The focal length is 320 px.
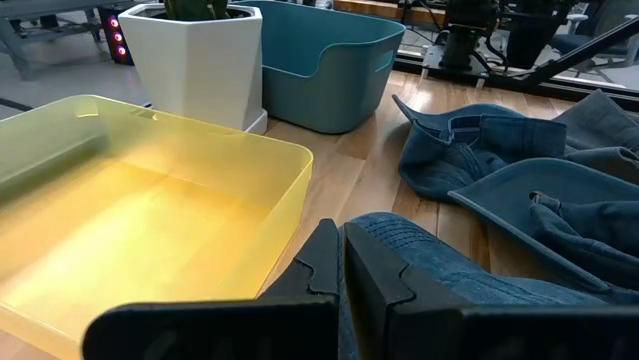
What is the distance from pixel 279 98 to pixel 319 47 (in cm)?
17.5

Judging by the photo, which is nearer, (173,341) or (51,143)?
(173,341)

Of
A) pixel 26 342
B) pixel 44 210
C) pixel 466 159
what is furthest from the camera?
pixel 466 159

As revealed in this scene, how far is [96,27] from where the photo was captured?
3.138 meters

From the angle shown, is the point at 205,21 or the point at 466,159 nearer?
the point at 205,21

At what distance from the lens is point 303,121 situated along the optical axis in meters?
0.431

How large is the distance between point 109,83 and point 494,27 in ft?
9.627

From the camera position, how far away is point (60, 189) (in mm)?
305

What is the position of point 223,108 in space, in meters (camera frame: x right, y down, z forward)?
(-0.107, -0.081, 0.351)

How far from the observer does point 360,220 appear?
0.233 m

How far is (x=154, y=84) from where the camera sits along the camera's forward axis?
1.120 feet

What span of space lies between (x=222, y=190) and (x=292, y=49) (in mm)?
354

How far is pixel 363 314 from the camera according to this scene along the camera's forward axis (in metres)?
0.079

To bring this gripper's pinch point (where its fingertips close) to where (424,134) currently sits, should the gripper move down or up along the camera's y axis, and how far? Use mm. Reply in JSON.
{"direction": "up", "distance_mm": 69}

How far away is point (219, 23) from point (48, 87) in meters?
3.010

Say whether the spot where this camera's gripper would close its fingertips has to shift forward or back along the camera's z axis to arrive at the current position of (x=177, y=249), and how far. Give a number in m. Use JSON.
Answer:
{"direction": "forward", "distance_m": 0.147}

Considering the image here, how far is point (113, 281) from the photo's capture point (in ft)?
0.755

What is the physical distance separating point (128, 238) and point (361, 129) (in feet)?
0.983

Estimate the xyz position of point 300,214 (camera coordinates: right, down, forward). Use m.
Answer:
(-0.019, 0.028, 0.280)

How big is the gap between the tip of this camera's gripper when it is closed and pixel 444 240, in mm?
195

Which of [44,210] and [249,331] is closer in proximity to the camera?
[249,331]

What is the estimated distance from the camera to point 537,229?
280 mm

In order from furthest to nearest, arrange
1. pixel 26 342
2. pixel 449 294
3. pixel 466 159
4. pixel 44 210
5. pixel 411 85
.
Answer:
pixel 411 85 > pixel 466 159 > pixel 44 210 > pixel 26 342 > pixel 449 294

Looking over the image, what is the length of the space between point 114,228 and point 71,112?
141 millimetres

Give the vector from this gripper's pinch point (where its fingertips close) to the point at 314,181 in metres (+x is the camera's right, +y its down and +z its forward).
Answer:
(-0.018, -0.020, 0.219)

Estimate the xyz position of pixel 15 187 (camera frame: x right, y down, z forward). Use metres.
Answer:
(-0.284, 0.005, 0.297)

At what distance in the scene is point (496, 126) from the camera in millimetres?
388
